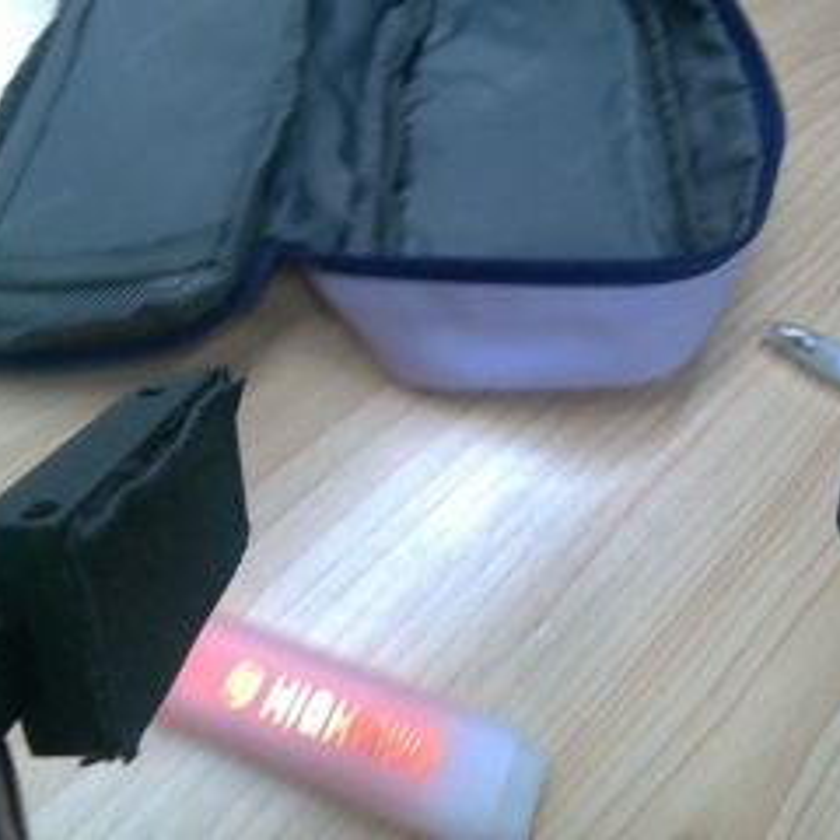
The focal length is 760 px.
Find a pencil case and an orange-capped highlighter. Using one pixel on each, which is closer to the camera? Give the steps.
Pencil case: pixel (495, 159), depth ≈ 25.7 cm
Orange-capped highlighter: pixel (411, 757), depth ≈ 14.9 cm
Comparison: 14.9 < 25.7
Closer to the camera: orange-capped highlighter
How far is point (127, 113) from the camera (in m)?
0.23
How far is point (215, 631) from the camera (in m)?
0.16
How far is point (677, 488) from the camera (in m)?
0.20
